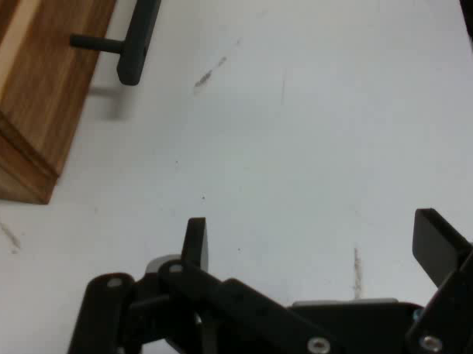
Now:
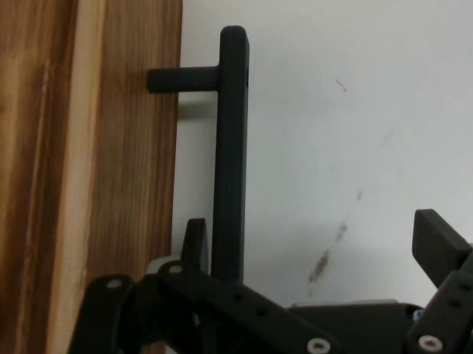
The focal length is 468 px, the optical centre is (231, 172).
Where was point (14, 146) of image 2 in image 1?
out of view
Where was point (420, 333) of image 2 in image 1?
on the gripper
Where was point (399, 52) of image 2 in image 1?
out of view
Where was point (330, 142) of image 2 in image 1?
[225, 11]
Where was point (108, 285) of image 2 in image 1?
on the gripper
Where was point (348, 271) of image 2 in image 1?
[221, 80]
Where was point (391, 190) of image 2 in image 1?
[257, 41]
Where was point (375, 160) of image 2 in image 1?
[251, 24]
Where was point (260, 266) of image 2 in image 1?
[163, 72]
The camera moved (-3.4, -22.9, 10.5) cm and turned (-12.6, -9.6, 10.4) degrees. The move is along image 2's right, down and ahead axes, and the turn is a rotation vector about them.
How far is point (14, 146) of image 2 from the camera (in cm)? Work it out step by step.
Match in image 1: out of view, so can't triangulate
Estimated depth ~ 19.3 cm
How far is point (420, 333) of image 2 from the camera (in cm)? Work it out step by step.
Match in image 1: it moves with the camera, so can't triangulate
Estimated depth ~ 9.5 cm
